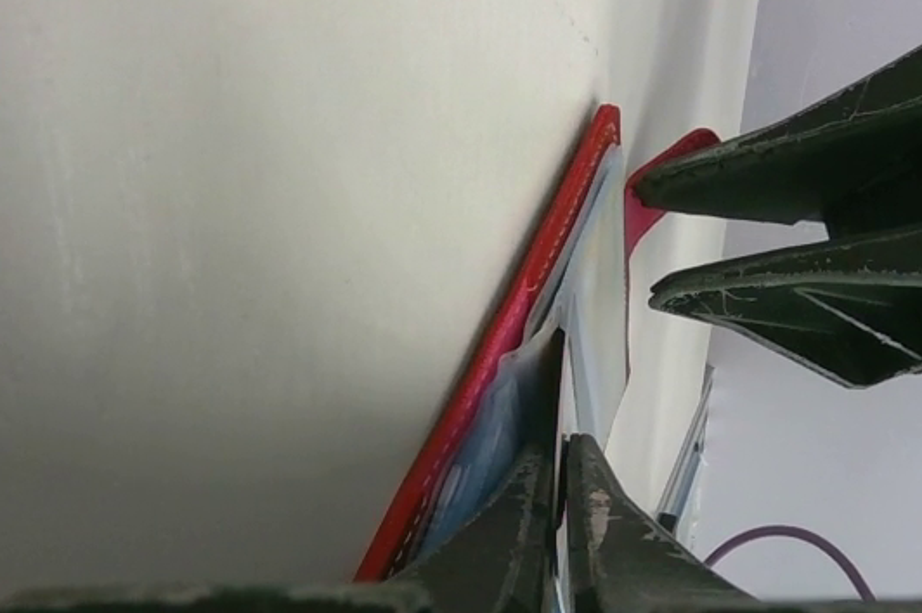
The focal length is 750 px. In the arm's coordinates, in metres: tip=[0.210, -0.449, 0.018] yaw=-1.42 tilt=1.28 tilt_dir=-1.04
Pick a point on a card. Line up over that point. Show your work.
Card: at (551, 393)
Where the gripper would land: (511, 442)
Gap right in the picture ≈ 0.007 m
Gap up in the picture ≈ 0.008 m
Picture right, in the arm's axes = (cos(yaw), sin(yaw)) = (cos(-1.42), sin(-1.42)) = (0.150, -0.989)
Picture up, in the arm's axes = (-sin(yaw), cos(yaw)) = (0.989, 0.150)
Move = gap right × picture right + gap up × picture up = 0.007 × (0.150, -0.989) + 0.008 × (0.989, 0.150) = (0.009, -0.006) m
New position = tip + move = (0.210, -0.449) + (0.009, -0.006) = (0.219, -0.455) m
Length of the move = √(0.009² + (-0.006)²) = 0.011 m
Lined up before the move (within 0.02 m)? 0.011 < 0.02, so yes
